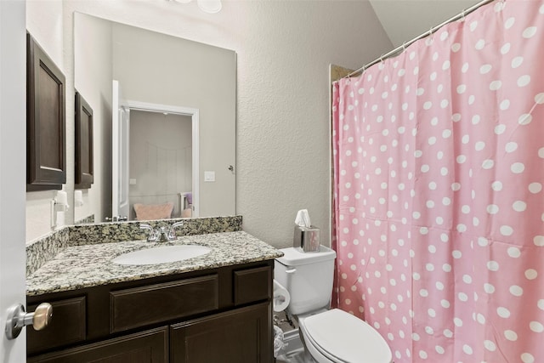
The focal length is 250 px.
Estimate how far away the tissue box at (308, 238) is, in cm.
164.2
